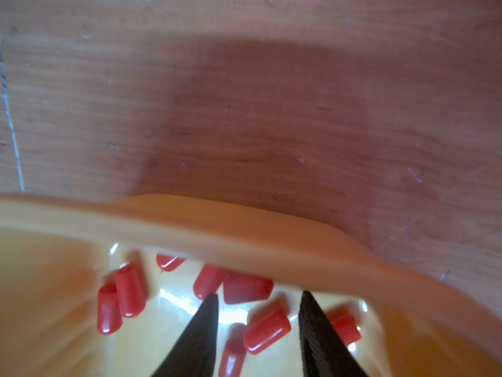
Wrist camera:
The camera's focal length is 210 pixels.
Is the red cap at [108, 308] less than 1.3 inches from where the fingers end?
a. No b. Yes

a.

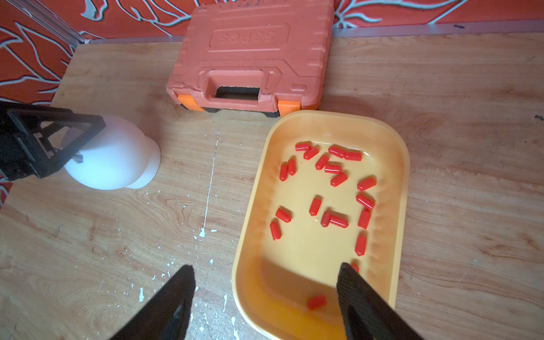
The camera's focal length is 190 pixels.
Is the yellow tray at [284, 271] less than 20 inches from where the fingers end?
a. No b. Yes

b.

